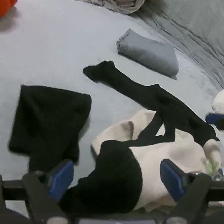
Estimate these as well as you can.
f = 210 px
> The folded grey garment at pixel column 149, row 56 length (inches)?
My estimate is 7.8 in.
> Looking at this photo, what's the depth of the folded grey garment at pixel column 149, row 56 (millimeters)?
It's about 569 mm away.
